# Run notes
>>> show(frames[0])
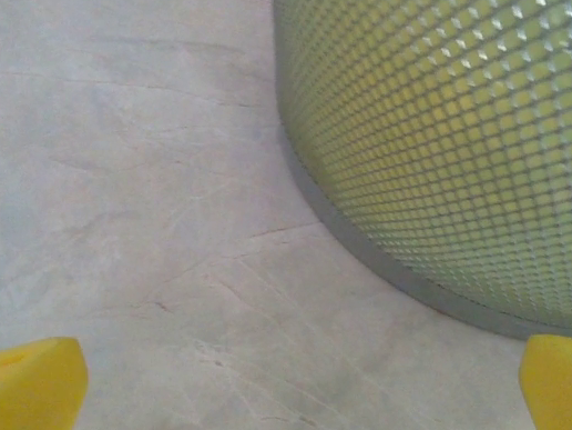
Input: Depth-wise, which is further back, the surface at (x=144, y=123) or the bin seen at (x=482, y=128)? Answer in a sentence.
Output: For the surface at (x=144, y=123) versus the bin seen at (x=482, y=128), the deeper object is the surface at (x=144, y=123).
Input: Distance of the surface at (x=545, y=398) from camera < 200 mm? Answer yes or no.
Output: yes
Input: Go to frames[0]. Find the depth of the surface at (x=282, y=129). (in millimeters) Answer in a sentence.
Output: Measured from the camera, the surface at (x=282, y=129) is 194 mm away.
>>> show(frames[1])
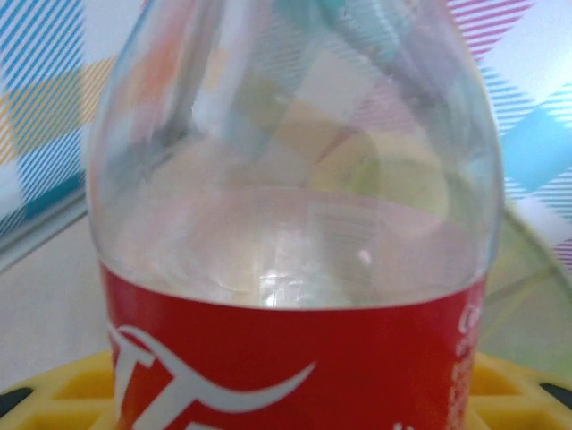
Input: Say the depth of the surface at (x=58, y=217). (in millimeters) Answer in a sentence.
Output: The distance from the camera to the surface at (x=58, y=217) is 461 mm.
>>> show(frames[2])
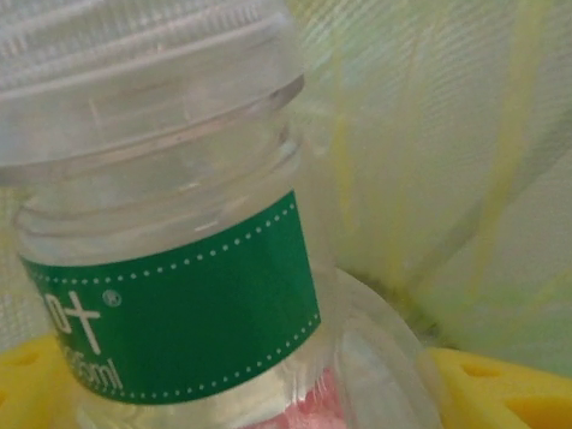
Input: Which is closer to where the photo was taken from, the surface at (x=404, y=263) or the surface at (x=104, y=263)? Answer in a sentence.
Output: In the comparison between the surface at (x=404, y=263) and the surface at (x=104, y=263), the closer to the camera is the surface at (x=104, y=263).
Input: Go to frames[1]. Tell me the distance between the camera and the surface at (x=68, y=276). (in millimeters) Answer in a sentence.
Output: The depth of the surface at (x=68, y=276) is 405 mm.
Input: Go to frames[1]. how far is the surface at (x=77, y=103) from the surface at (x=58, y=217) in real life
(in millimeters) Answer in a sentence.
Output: The Euclidean distance from the surface at (x=58, y=217) to the surface at (x=77, y=103) measures 155 mm.
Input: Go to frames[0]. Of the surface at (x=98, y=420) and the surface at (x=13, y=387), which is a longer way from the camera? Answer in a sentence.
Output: Given the surface at (x=98, y=420) and the surface at (x=13, y=387), the farther one from the lens is the surface at (x=98, y=420).
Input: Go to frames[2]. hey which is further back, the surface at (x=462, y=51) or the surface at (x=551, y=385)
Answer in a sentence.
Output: Seen from the camera, of the surface at (x=462, y=51) and the surface at (x=551, y=385) the further one is the surface at (x=462, y=51).
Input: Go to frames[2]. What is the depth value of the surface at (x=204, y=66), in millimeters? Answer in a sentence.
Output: In camera coordinates, the surface at (x=204, y=66) has a depth of 64 mm.
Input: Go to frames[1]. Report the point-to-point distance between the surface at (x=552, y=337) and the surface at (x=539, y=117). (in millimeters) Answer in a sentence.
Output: The 3D distance between the surface at (x=552, y=337) and the surface at (x=539, y=117) comes to 260 mm.
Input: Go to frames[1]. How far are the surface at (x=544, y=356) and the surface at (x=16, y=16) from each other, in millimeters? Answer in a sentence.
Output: The surface at (x=544, y=356) and the surface at (x=16, y=16) sit about 534 mm from each other.
